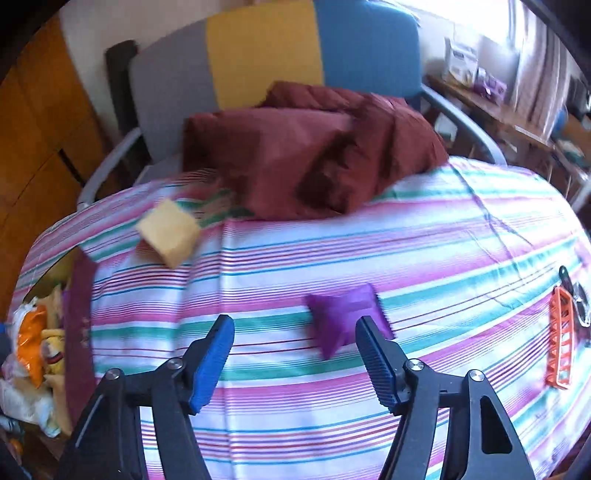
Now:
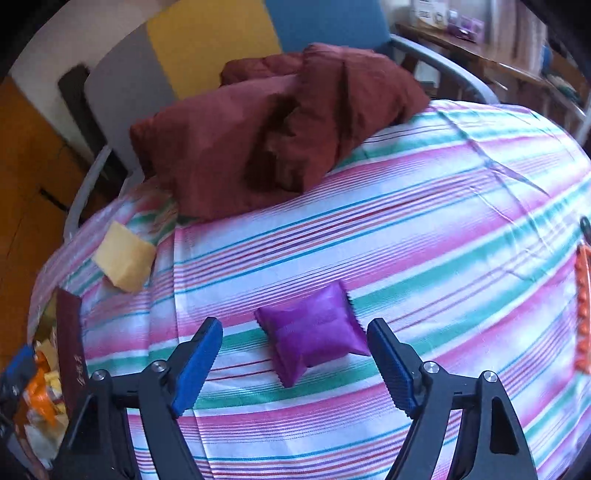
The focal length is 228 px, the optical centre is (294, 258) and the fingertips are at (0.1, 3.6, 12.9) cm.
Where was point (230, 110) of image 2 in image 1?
[301, 134]
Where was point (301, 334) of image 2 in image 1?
[344, 316]
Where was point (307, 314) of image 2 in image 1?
[350, 301]
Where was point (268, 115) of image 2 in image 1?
[327, 146]
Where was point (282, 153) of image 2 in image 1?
[336, 180]
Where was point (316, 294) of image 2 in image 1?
[352, 291]
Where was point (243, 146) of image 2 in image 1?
[304, 166]
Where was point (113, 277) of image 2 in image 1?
[160, 248]
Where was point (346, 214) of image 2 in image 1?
[376, 237]
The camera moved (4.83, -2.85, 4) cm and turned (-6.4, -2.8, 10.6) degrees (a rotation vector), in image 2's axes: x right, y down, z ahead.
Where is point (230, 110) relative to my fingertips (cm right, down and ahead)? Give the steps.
Match in image 1: (301, 134)
Lens distortion: too large to triangulate
Depth ≈ 17.8 cm
Right of the camera ≈ -6.1 cm
Down from the camera ≈ -14.2 cm
From the fingertips = (right, down, depth) − fingertips = (-6.1, -14.2, 17.8) − (0.1, 3.6, 12.9) = (-6.2, -17.8, 4.9) cm
Between the fingers? no
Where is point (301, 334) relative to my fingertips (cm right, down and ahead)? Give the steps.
Match in image 1: (344, 316)
Lens distortion: small
Corrected for the turn = (344, 316) rotated by (6.4, 2.8, -10.6) degrees = (362, 279)
Shift in x = 362 − 301 = 61 px
Pixels from centre = 362 − 294 = 68 px
Depth = (focal length × move right − pixels from centre × move ahead) ÷ shift = (228 × 4.83 − 68 × 4) ÷ 61 = (1101.24 − 272) ÷ 61 = 829.24 ÷ 61 = 13.6 cm
Right of the camera ≈ 0.5 cm
Down from the camera ≈ 4.7 cm
From the fingertips = (right, down, depth) − fingertips = (0.5, 4.7, 13.6) − (0.1, 3.6, 12.9) = (0.4, 1.1, 0.7) cm
Between the fingers? maybe
